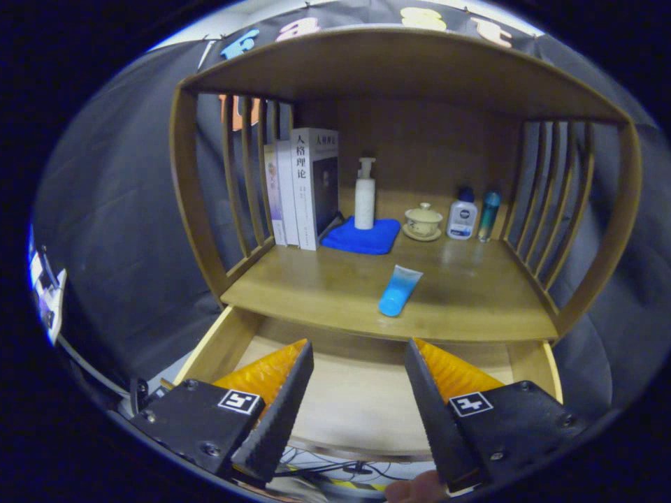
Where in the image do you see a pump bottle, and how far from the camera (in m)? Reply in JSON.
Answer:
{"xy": [365, 194], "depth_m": 0.473}

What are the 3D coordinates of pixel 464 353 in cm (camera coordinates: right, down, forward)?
(21.9, 20.8, 30.6)

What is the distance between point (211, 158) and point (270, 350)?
1.004m

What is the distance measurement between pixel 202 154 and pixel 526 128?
1.226 m

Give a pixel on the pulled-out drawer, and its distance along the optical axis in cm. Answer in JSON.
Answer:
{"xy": [360, 398], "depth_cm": 26.6}

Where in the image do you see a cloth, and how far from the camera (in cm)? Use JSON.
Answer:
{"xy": [361, 236], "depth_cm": 45.9}

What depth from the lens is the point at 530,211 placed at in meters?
0.303

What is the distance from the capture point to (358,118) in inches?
16.57

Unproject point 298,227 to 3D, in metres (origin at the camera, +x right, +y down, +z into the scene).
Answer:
(-0.074, -0.054, 0.435)

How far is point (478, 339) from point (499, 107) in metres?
0.499

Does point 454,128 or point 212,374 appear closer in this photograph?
point 212,374

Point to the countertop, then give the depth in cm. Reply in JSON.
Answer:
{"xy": [472, 293], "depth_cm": 29.0}

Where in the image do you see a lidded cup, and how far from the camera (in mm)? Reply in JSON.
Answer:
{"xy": [423, 221], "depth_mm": 422}

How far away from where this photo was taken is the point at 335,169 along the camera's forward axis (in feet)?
1.589

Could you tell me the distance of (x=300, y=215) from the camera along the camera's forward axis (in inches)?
16.47

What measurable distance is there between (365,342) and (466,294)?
0.197 metres

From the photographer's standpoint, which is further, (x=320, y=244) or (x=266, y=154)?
(x=320, y=244)

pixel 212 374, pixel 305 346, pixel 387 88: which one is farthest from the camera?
pixel 387 88

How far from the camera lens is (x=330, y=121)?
1.446 feet

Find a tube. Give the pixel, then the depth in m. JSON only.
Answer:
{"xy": [399, 290], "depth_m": 0.279}

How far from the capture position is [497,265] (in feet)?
1.158

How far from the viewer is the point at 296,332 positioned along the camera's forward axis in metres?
0.392

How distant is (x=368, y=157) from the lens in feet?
1.528
